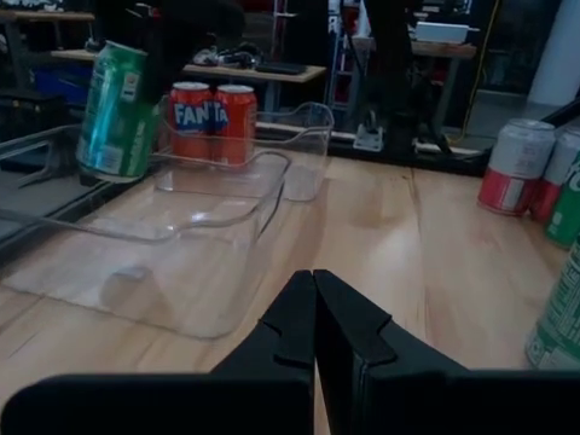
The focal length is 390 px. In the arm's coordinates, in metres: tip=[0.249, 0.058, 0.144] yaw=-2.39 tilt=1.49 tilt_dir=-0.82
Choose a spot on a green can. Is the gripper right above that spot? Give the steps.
Green can: pixel (114, 111)
Going straight down, the gripper lands: below the image
Gap right in the image ≈ -0.153 m
Gap up in the image ≈ 0.264 m
Image right, in the arm's axes = (cos(yaw), sin(yaw)) = (cos(-2.39), sin(-2.39)) = (-0.731, -0.683)
Image up, in the arm's axes = (-sin(yaw), cos(yaw)) = (0.683, -0.731)
Move = gap right * image right + gap up * image up = -0.153 * (-0.731, -0.683) + 0.264 * (0.683, -0.731) = (0.292, -0.088) m
New position = tip + move = (0.249, 0.058) + (0.292, -0.088) = (0.541, -0.030) m
Distance to move = sqrt(0.292^2 + (-0.088)^2) = 0.305 m
Lined up (within 0.02 m)? 0.305 >= 0.02, so no
